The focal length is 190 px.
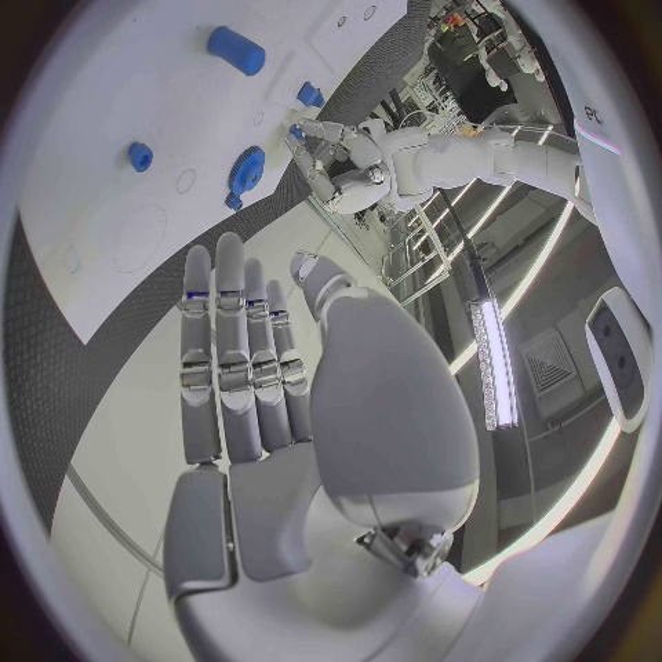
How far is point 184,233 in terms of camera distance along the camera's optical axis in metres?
0.193

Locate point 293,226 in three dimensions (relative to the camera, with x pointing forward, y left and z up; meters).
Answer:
(1.010, 0.182, 0.482)

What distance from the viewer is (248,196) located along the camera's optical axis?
29.1 centimetres

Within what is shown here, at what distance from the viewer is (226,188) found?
213mm

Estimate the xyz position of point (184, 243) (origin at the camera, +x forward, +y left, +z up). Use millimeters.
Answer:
(205, 194, 97)

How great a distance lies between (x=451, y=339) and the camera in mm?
2065

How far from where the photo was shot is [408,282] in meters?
2.534

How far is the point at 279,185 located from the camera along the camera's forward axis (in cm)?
38.4

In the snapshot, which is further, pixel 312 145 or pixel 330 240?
pixel 330 240

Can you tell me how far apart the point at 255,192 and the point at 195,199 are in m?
0.161

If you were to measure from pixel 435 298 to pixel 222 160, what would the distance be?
9.635ft

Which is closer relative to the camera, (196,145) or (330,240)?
(196,145)

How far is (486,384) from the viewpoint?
18.94 inches

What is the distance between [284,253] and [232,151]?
78.7 cm

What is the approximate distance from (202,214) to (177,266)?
0.080m

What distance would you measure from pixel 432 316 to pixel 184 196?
2.845 meters

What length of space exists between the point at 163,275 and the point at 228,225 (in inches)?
5.83

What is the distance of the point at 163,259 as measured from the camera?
0.594ft

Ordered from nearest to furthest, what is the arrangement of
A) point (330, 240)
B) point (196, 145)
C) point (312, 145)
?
point (196, 145) → point (312, 145) → point (330, 240)

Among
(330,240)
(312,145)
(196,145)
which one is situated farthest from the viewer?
(330,240)

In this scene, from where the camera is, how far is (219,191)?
0.668 ft

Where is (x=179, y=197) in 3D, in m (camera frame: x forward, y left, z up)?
(0.145, 0.155, 0.114)
